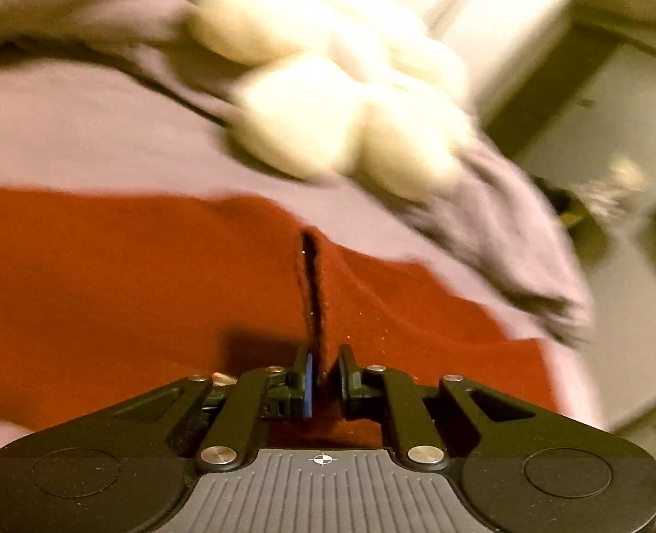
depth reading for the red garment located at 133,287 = 20.5 cm
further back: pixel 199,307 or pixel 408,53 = Pixel 408,53
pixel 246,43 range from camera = 37.3 cm
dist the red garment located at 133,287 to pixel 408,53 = 60.9 cm
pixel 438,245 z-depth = 50.7 cm
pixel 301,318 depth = 26.8 cm
